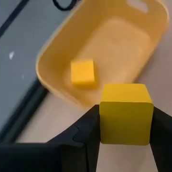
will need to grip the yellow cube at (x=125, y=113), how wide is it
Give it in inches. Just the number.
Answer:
1.2
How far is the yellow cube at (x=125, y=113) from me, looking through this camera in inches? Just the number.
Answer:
3.3
